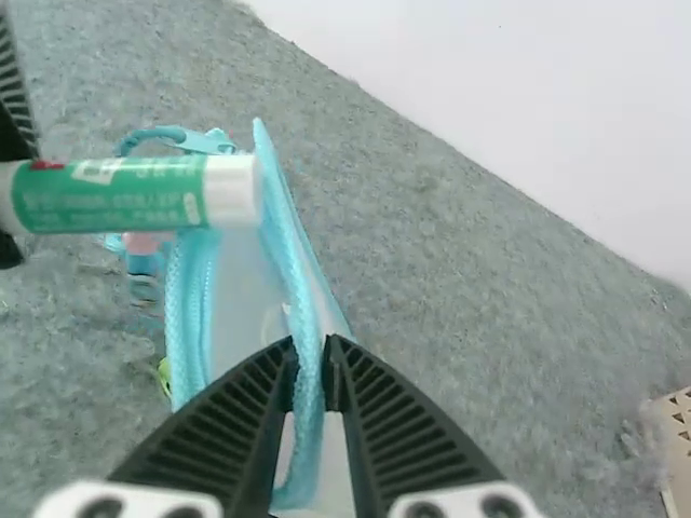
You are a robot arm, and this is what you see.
the spot at (511, 69) distance from lens = 18.5 inches
the spot at (283, 100) distance from lens = 17.0 inches
the spot at (477, 308) distance from lens = 15.8 inches
the spot at (567, 409) distance from lens = 15.2 inches
the spot at (474, 36) distance from lens = 18.0 inches
the spot at (379, 174) distance from lens = 17.1 inches
the spot at (290, 376) depth value = 4.7 inches
Euclidean distance the spot at (379, 174) to the spot at (283, 100) = 4.2 inches
